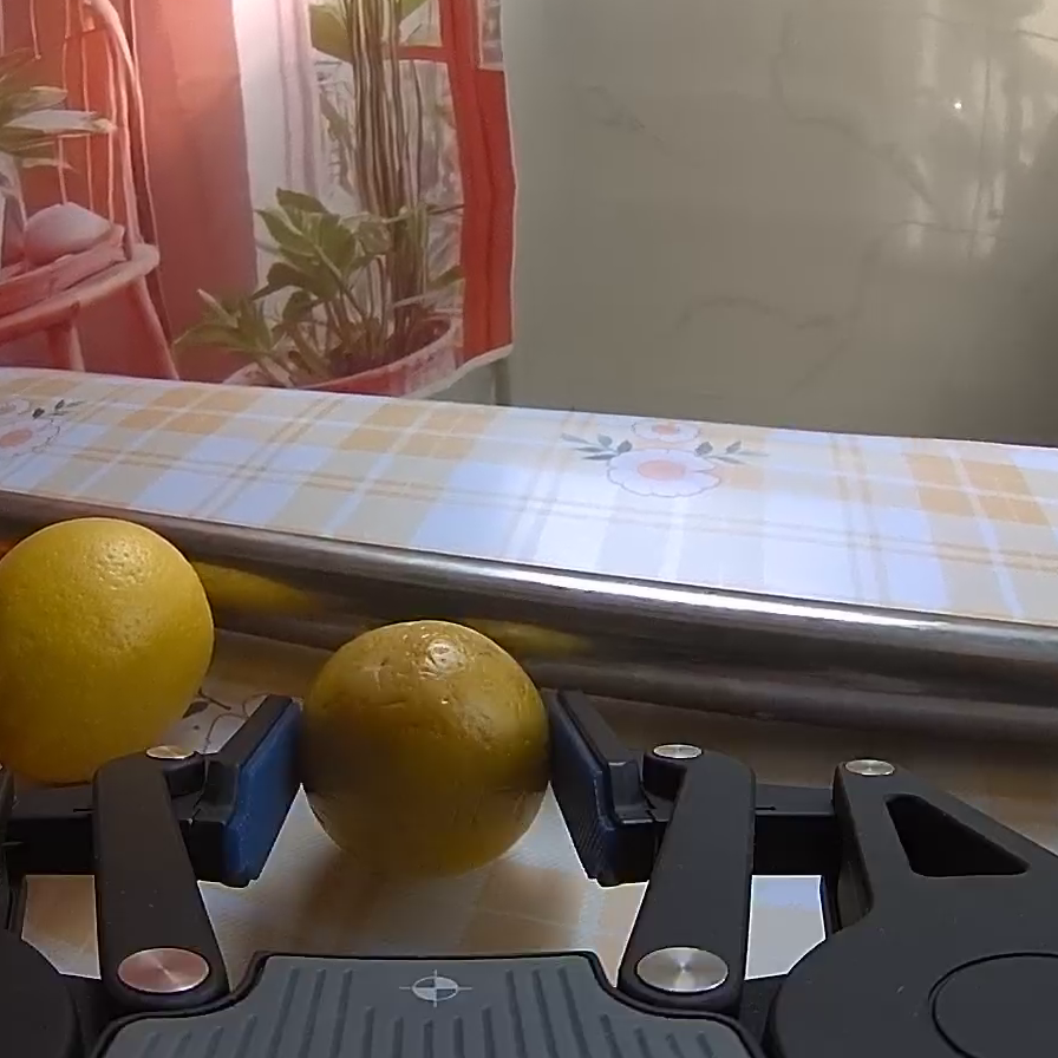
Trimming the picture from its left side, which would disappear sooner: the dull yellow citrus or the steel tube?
the dull yellow citrus

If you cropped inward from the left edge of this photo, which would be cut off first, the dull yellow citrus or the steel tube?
the dull yellow citrus

